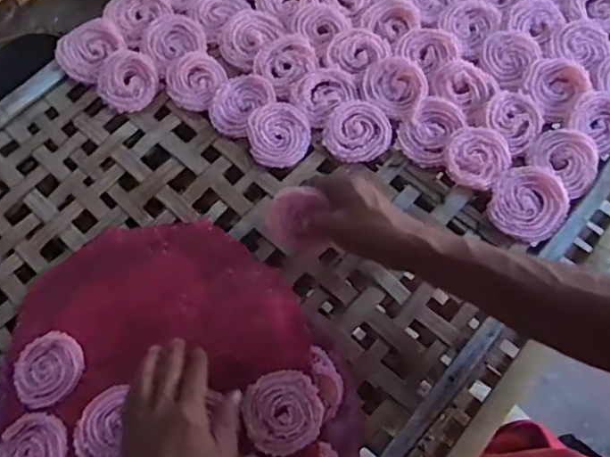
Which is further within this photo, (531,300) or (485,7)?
(485,7)

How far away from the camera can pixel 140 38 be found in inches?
25.93

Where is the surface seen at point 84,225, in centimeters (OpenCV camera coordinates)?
(-24.4, -0.3, 60.1)

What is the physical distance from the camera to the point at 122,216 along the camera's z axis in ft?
1.978

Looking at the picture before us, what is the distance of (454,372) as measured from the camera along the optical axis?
0.506 meters

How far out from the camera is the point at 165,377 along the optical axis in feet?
1.563

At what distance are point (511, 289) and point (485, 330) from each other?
9.3cm

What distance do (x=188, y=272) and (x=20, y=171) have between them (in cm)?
23.8

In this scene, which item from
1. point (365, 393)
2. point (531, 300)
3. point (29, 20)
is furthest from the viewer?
point (29, 20)

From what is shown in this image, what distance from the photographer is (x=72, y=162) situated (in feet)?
2.066

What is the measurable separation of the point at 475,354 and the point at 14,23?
1.934 m

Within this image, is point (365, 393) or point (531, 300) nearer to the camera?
point (531, 300)

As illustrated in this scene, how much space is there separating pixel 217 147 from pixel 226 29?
0.501 feet

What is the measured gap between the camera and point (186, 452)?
0.419 m

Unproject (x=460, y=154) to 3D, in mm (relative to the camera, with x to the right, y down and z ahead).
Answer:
(171, -81, 577)

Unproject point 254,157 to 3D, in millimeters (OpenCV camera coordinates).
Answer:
(-57, -81, 606)

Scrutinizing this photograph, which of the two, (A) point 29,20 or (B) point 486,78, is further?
(A) point 29,20

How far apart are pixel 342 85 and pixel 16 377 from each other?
0.464 m

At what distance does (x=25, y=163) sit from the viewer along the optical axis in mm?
632

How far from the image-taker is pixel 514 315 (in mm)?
458

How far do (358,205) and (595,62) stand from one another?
372mm

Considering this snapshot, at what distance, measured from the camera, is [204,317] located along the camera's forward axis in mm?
558

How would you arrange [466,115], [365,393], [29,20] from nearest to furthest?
[365,393]
[466,115]
[29,20]
